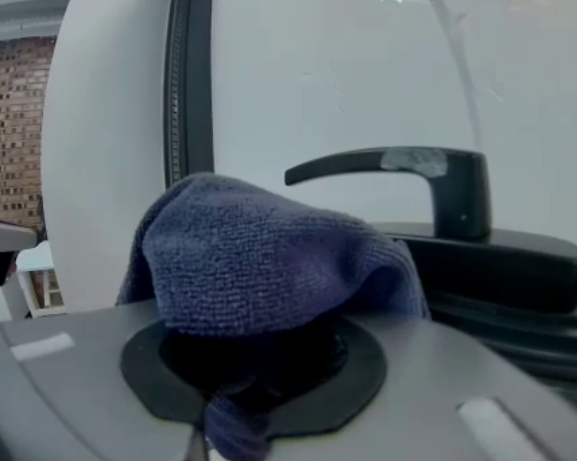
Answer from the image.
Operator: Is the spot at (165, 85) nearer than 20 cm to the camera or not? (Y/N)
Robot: N
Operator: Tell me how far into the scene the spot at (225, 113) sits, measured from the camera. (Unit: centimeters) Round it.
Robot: Approximately 32 cm.
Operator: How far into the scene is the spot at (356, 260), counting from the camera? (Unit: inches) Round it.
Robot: Roughly 3 in from the viewpoint.
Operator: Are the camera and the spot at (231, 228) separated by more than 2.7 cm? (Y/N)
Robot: Y
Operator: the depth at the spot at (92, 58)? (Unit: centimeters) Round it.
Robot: 22 cm from the camera.
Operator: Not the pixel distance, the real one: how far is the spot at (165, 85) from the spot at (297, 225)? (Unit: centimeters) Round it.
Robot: Just about 48 cm.
